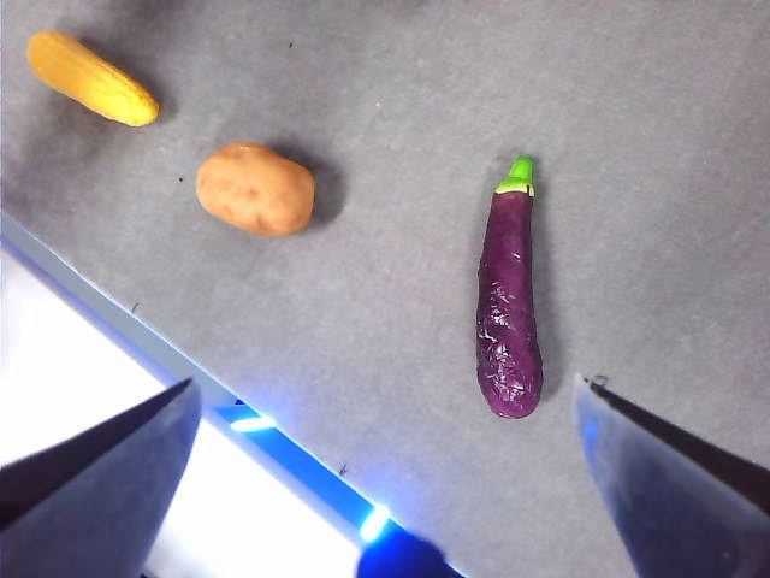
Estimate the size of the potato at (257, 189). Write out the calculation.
True span ≈ 8.5 cm
Edges: (201, 164), (312, 214)
Apparent span = √((312 - 201)² + (214 - 164)²) = 122 px
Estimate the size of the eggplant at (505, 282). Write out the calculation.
True span ≈ 15.4 cm
Edges: (502, 181), (511, 418)
Apparent span = √((511 - 502)² + (418 - 181)²) = 237 px
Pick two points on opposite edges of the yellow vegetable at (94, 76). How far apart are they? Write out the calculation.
True span ≈ 4.2 cm
Edges: (77, 101), (106, 60)
Apparent span = √((106 - 77)² + (101 - 60)²) = 50 px
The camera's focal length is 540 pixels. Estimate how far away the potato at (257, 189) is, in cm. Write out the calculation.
Distance from the camera = focal length × true span / apparent span = 540 × 8.5 / 122 = 37.6 cm
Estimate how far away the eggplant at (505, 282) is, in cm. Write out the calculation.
Distance from the camera = focal length × true span / apparent span = 540 × 15.4 / 237 = 35.1 cm
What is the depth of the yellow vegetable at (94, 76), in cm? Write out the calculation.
Distance from the camera = focal length × true span / apparent span = 540 × 4.2 / 50 = 45.4 cm
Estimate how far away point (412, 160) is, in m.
0.398
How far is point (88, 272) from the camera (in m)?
0.465
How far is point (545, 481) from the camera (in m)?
0.362
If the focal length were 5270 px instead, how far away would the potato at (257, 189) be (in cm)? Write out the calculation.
Distance from the camera = focal length × true span / apparent span = 5270 × 8.5 / 122 = 367.2 cm
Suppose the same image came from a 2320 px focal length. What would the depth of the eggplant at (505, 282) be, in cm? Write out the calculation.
Distance from the camera = focal length × true span / apparent span = 2320 × 15.4 / 237 = 150.8 cm
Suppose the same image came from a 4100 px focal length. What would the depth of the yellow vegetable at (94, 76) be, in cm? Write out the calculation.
Distance from the camera = focal length × true span / apparent span = 4100 × 4.2 / 50 = 344.4 cm
